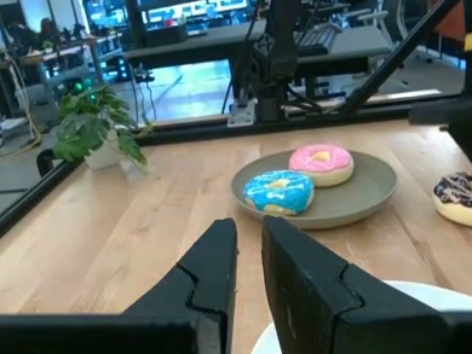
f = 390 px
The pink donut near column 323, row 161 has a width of 7.8 centimetres.
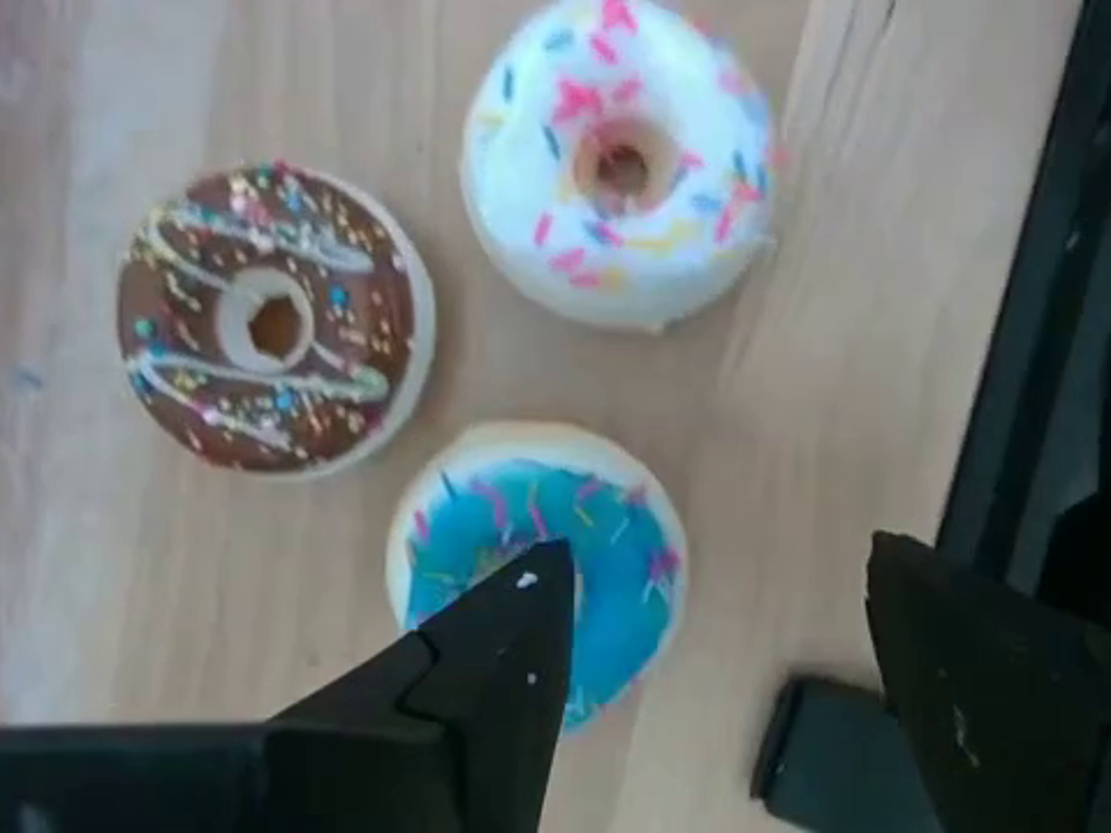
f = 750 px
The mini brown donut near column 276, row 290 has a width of 4.8 centimetres.
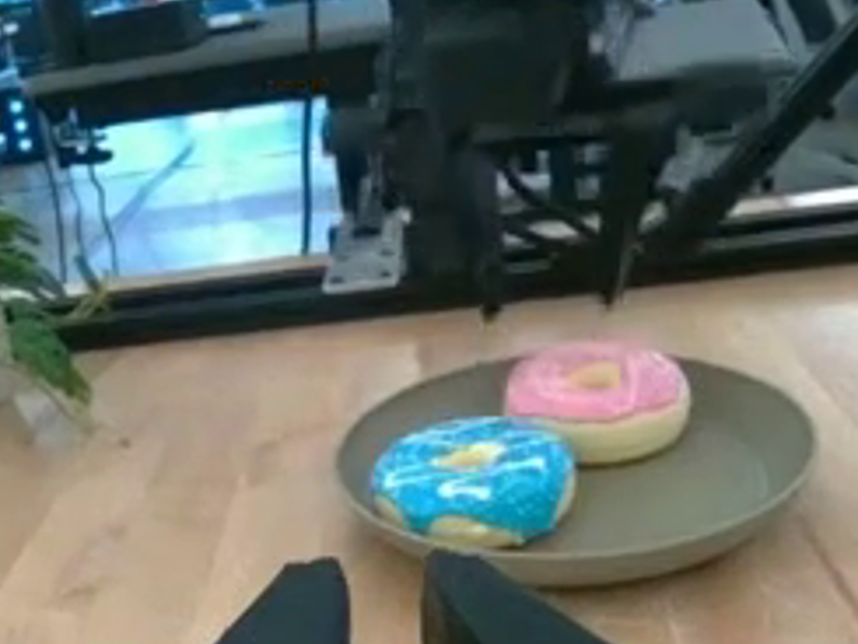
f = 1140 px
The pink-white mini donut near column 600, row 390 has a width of 7.7 centimetres.
